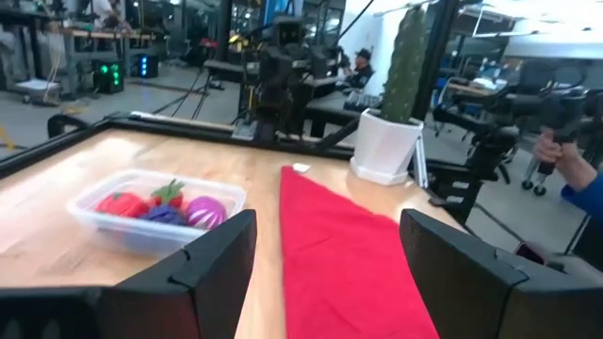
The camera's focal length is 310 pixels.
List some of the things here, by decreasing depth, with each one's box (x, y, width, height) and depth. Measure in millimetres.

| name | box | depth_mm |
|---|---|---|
| black computer tower | [133, 55, 25, 23] | 4376 |
| black computer tower | [92, 60, 32, 34] | 3688 |
| white plant pot | [350, 109, 73, 77] | 624 |
| green cactus | [380, 7, 47, 116] | 597 |
| red strawberry | [150, 179, 34, 29] | 373 |
| red cloth | [280, 167, 158, 172] | 354 |
| red tomato | [96, 193, 53, 25] | 335 |
| clear plastic container | [67, 170, 179, 86] | 310 |

